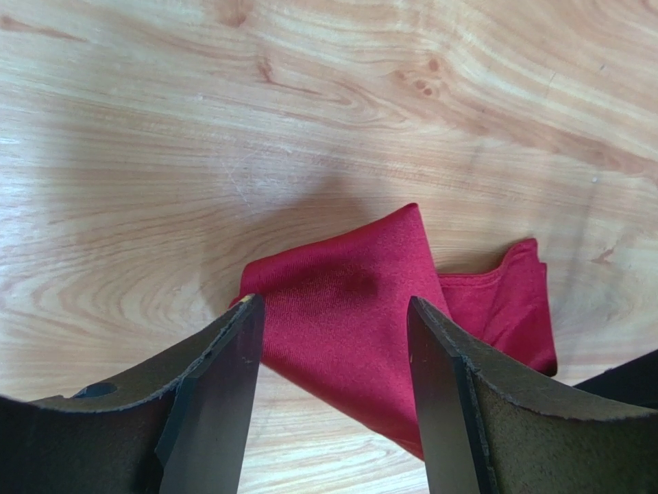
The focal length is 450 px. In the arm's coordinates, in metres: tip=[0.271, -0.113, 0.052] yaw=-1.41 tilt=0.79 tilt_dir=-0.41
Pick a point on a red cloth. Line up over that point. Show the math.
Red cloth: pixel (338, 283)
Where the gripper would land: (303, 287)
Offset right in the picture ~ 0.015 m
Offset up in the picture ~ 0.000 m
Picture right, in the arm's axes = (cos(yaw), sin(yaw)) = (cos(-1.41), sin(-1.41)) = (0.160, -0.987)
Picture up, in the arm's axes = (-sin(yaw), cos(yaw)) = (0.987, 0.160)
Move = offset right * picture right + offset up * picture up = 0.015 * (0.160, -0.987) + 0.000 * (0.987, 0.160) = (0.002, -0.015) m
Target = tip + move = (0.271, -0.113) + (0.002, -0.015) = (0.273, -0.128) m
Distance to move = sqrt(0.002**2 + (-0.015)**2) = 0.015 m
Lined up already (within 0.02 m)? 0.015 < 0.02, so yes
